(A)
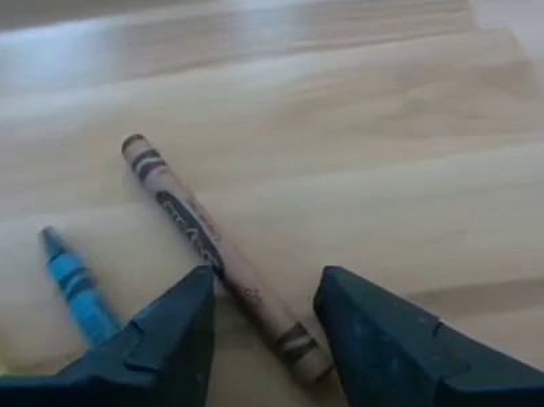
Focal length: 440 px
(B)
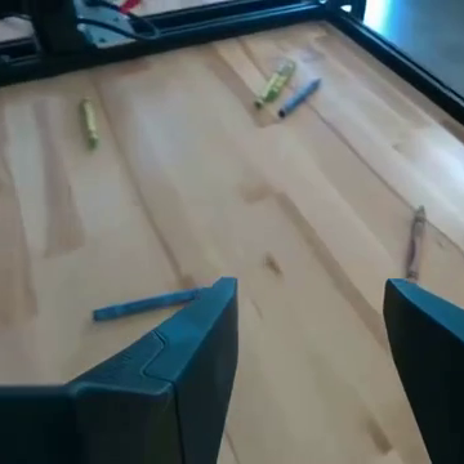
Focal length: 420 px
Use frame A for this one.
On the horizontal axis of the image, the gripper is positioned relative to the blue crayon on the right.
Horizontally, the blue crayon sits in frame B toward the right.
